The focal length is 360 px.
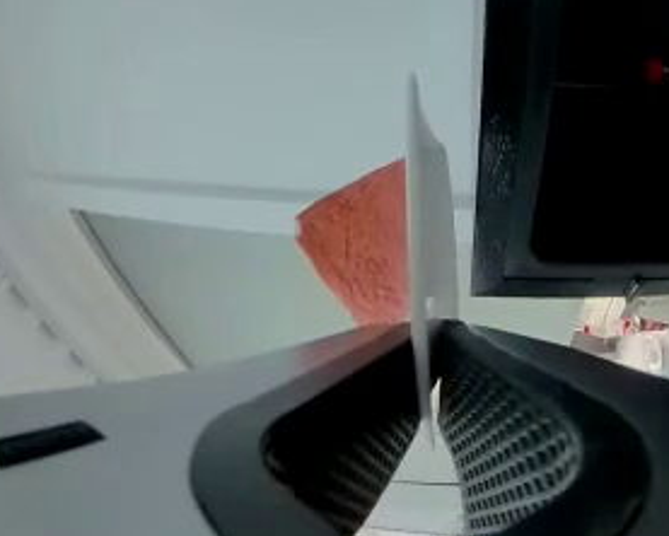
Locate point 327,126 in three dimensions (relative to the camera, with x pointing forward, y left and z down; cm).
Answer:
(59.3, 1.9, -23.5)

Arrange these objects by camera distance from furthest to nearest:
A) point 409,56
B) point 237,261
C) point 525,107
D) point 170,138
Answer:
point 237,261 → point 170,138 → point 409,56 → point 525,107

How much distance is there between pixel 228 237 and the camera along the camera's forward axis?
116.1 cm

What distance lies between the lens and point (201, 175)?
78.4cm

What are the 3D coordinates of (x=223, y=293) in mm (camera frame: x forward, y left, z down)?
(1437, 413, 102)

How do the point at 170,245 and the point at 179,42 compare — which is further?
the point at 170,245

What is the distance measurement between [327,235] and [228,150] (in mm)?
622

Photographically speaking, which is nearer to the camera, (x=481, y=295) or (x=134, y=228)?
(x=481, y=295)

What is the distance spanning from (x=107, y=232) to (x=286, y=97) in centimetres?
121.6

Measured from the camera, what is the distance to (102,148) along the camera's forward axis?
83.6 cm

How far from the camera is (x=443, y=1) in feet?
1.23

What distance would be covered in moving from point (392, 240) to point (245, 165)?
63.8cm

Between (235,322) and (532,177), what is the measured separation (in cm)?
154.5

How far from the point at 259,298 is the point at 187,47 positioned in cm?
94.4

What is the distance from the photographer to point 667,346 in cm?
85.4

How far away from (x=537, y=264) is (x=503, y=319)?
1.01 meters

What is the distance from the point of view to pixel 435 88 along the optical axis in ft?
1.57

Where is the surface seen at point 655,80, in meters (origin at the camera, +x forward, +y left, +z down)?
(0.276, -0.370, -0.196)

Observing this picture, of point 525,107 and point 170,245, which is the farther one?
point 170,245

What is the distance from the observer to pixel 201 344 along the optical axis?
191.2 centimetres

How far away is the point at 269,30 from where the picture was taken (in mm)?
487

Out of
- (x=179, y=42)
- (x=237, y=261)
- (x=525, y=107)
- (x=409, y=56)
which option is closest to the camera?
(x=525, y=107)

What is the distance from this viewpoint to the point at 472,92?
18.28 inches
